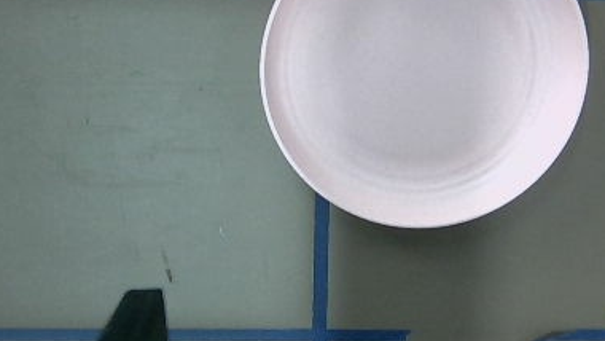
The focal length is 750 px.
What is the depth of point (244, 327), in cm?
51.4
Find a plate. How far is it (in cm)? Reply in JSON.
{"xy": [422, 74], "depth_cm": 46.8}
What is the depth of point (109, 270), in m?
0.501
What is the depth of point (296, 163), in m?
0.457
